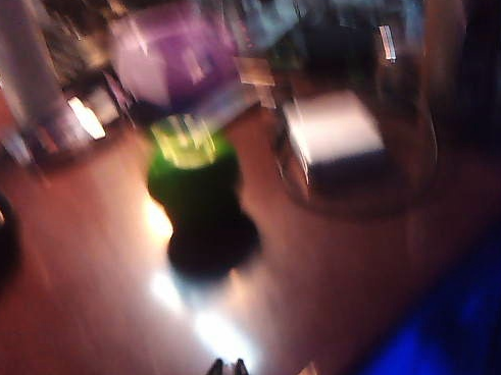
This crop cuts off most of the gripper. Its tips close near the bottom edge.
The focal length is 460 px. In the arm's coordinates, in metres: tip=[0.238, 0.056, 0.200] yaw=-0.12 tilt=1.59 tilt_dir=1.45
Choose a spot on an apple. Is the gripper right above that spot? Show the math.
Apple: pixel (196, 182)
Spot straight below the gripper: below the picture
Error right in the picture ~ -0.063 m
Error up in the picture ~ 0.248 m
Picture right, in the arm's axes = (cos(yaw), sin(yaw)) = (cos(-0.12), sin(-0.12)) = (0.993, -0.120)
Picture up, in the arm's axes = (-sin(yaw), cos(yaw)) = (0.120, 0.993)
Move = error right * picture right + error up * picture up = -0.063 * (0.993, -0.120) + 0.248 * (0.120, 0.993) = (-0.033, 0.254) m
Goal = tip + move = (0.238, 0.056) + (-0.033, 0.254) = (0.205, 0.310) m
Length of the move = sqrt((-0.033)**2 + 0.254**2) = 0.256 m
Lined up (within 0.02 m)? 0.256 >= 0.02, so no
